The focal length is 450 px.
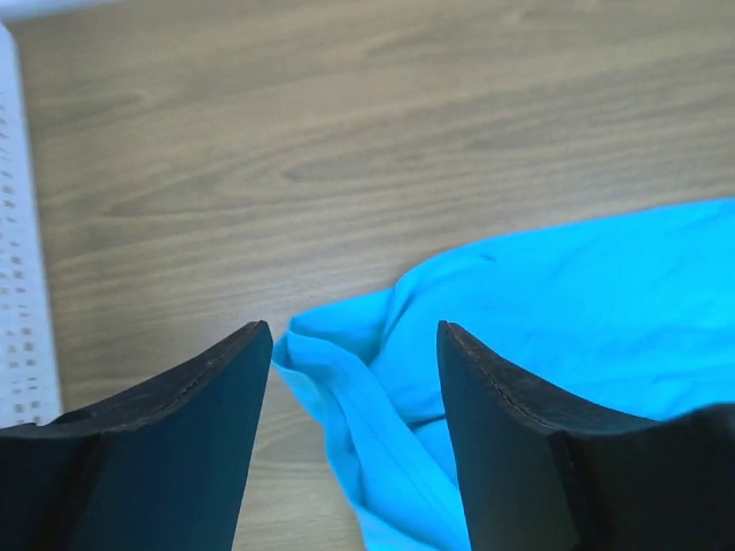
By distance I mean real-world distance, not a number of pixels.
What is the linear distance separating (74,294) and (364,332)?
0.638ft

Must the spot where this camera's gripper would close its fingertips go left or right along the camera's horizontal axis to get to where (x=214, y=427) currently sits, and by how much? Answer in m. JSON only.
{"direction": "left", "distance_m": 0.029}

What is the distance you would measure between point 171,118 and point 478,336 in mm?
239

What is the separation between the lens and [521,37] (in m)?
0.271

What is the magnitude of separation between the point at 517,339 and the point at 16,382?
0.303m

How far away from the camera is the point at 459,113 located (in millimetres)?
273

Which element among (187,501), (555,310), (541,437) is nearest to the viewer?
(541,437)

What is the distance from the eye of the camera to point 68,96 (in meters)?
0.300

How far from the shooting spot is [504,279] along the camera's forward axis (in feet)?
0.865

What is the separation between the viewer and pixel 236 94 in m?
0.288

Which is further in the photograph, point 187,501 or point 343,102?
point 343,102

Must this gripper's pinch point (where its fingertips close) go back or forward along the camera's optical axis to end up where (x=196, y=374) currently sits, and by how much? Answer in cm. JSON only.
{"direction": "back", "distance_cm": 5.2}

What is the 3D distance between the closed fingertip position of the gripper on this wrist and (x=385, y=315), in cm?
11.9

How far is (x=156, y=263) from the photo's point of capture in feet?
0.945

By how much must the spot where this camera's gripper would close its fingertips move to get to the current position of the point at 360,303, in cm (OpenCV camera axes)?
(-0.1, -0.3, 12.1)

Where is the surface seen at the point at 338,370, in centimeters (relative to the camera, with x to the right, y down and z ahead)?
(-1.8, 4.9, 25.0)

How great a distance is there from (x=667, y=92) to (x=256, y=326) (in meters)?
0.273

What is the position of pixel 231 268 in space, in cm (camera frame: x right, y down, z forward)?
(-8.8, -0.9, 28.3)

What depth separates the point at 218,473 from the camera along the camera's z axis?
102 millimetres

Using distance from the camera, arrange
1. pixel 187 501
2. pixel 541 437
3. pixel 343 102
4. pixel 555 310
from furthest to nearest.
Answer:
pixel 343 102 > pixel 555 310 > pixel 187 501 > pixel 541 437

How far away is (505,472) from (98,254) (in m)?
0.299

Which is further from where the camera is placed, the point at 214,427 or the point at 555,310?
the point at 555,310

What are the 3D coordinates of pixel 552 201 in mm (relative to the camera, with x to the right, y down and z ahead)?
(108, -48, 265)

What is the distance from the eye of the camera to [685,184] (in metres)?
0.258

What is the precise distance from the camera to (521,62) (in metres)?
0.270

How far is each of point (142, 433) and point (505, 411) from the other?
60mm

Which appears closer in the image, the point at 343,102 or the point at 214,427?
the point at 214,427
